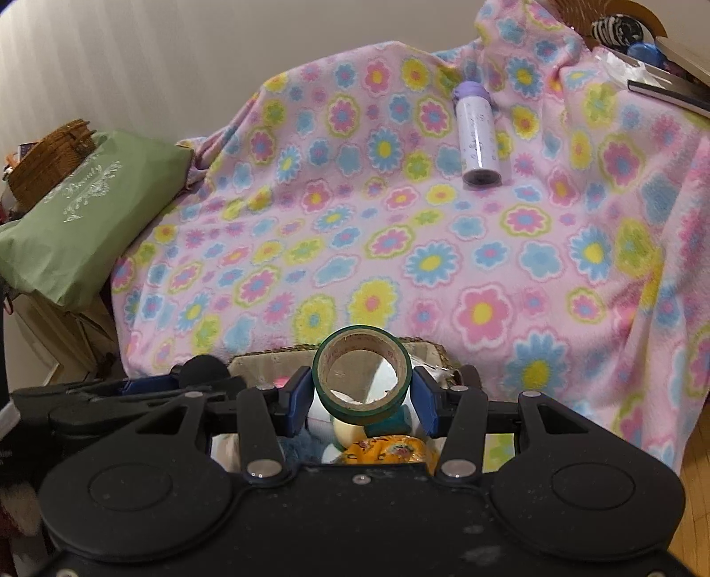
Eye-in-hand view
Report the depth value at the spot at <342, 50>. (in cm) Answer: It's 50.8 centimeters away.
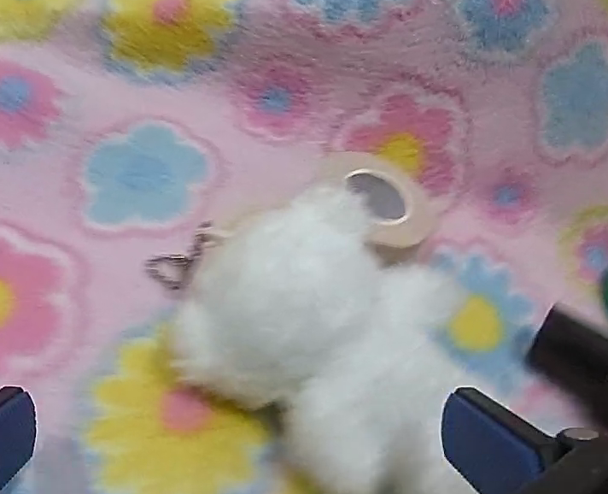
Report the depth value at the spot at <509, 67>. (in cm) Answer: It's 26.2 centimeters away.
